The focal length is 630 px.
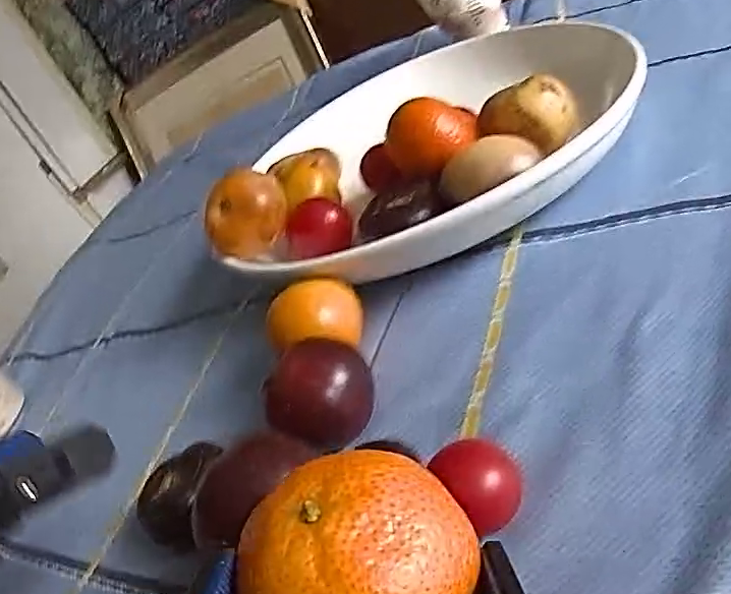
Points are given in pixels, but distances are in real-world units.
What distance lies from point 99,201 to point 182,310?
4.669 feet

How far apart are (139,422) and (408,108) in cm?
21.0

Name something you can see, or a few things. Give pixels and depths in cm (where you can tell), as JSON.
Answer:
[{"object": "white oval bowl", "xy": [600, 119]}, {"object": "dark red plum", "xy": [320, 391], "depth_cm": 20.5}]

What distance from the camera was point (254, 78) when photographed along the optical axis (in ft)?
4.751

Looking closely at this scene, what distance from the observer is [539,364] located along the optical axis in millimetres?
204

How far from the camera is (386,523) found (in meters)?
0.101

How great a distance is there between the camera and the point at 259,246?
308 mm

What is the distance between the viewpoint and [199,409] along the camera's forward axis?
290mm

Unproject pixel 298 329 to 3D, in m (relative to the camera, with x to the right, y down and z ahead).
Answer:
(-0.026, 0.012, 0.241)

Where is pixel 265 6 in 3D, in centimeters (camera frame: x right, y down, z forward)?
(-23.0, -69.8, 136.6)

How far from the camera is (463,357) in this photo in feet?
0.739

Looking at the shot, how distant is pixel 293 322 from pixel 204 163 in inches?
19.52

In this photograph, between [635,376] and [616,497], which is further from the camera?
[635,376]

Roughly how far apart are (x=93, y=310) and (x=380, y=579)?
0.464 m

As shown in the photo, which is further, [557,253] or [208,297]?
[208,297]

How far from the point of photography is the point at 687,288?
7.69 inches

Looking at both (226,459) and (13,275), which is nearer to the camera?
(226,459)

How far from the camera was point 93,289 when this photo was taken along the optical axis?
541 millimetres
